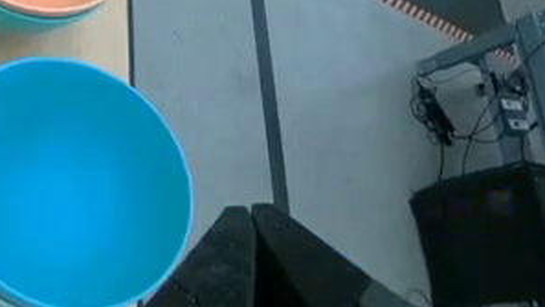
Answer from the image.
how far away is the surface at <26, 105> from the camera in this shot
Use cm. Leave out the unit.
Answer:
34.0
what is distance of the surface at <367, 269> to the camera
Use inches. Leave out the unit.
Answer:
84.1
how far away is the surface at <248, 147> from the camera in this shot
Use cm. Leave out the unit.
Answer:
186.1
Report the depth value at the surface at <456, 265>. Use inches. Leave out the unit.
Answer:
90.7
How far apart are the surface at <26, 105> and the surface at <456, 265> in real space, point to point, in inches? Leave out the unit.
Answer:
85.3
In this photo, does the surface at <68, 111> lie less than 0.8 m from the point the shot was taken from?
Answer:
yes
